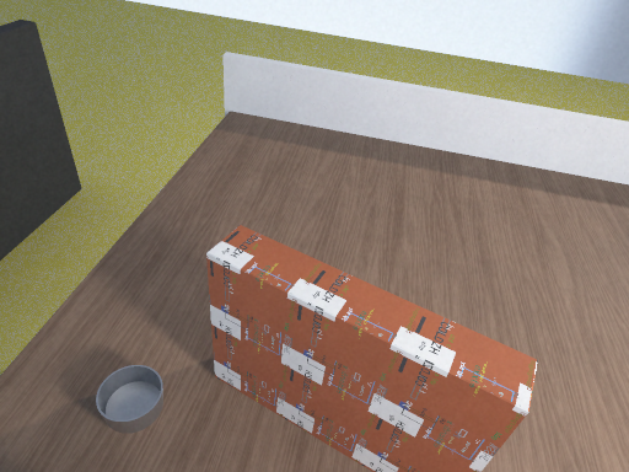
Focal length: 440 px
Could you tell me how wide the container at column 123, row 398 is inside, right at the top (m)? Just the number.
0.053
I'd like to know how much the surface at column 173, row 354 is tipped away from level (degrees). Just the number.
0
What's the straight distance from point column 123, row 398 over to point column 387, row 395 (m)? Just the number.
0.254
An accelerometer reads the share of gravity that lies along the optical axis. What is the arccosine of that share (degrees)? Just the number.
51
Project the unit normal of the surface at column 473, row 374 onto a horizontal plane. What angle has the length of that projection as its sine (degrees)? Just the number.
0
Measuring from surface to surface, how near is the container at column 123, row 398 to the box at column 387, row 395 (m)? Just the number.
0.049
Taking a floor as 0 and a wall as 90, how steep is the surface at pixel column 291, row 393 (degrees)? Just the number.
90
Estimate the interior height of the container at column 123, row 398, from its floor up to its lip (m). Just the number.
0.022
